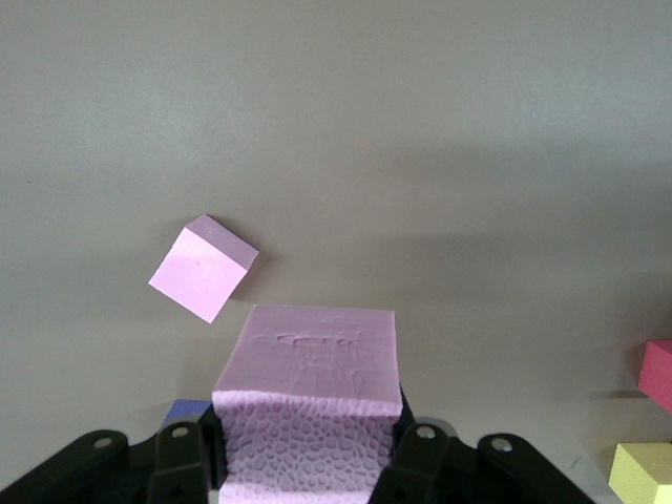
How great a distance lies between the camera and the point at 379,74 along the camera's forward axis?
353 millimetres

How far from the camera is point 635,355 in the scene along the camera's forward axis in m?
0.438

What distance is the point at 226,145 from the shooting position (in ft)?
1.199

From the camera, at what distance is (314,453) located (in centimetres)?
11.9

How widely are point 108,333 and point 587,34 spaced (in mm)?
529

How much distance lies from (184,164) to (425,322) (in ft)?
0.920

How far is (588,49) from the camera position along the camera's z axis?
1.155 ft

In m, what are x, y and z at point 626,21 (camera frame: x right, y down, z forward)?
(0.246, -0.202, 0.347)

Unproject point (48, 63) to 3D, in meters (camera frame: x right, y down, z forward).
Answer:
(-0.247, -0.164, 0.343)

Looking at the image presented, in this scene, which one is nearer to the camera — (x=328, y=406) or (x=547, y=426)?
(x=328, y=406)

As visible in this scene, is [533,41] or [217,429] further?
[533,41]

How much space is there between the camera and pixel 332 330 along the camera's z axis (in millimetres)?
147

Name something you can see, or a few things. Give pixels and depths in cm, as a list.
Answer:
- loose pink block (204, 269): 33.5 cm

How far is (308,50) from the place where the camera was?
34.6 centimetres

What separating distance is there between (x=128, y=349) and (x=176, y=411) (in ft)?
0.268

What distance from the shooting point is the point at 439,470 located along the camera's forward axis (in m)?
0.087

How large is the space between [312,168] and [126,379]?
0.296m

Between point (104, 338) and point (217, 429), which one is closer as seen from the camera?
point (217, 429)
